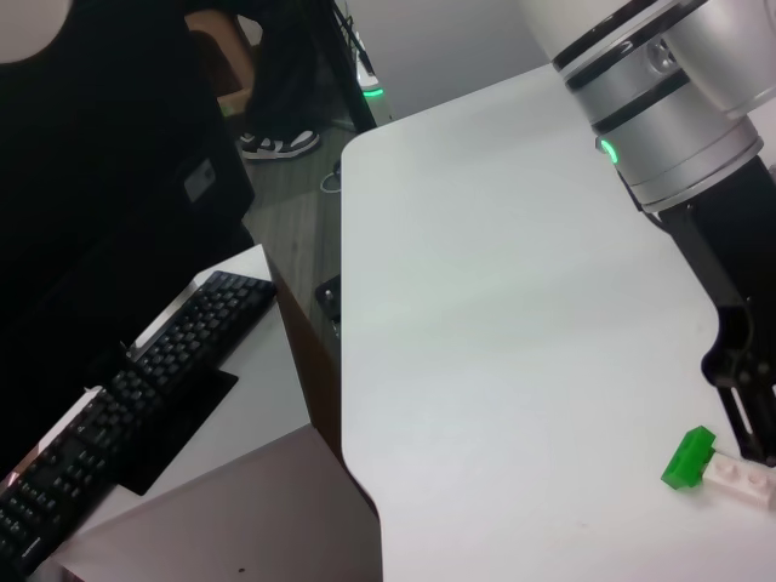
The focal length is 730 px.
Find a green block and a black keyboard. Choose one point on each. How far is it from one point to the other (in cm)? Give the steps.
Green block: pixel (688, 463), depth: about 36.7 cm
Black keyboard: pixel (70, 475), depth: about 79.6 cm
Offset across the image: about 50.4 cm
Depth offset = 79.6 - 36.7 = 42.9 cm
Distance = sqrt(offset across the image^2 + depth offset^2) = sqrt(50.4^2 + 42.9^2) = 66.2 cm
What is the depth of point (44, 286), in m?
0.694
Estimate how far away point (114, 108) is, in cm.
70.0
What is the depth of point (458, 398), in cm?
46.2
